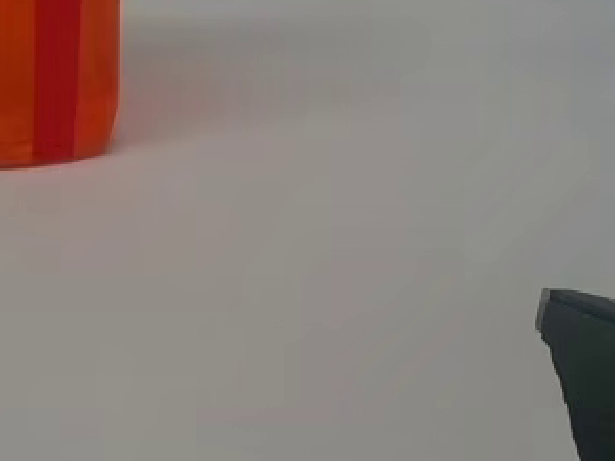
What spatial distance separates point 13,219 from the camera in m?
0.21

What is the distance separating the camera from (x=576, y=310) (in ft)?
0.33

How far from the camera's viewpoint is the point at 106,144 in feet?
0.76

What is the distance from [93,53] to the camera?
0.694 ft

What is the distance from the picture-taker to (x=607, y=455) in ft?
0.30

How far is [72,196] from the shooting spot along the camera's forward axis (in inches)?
8.55
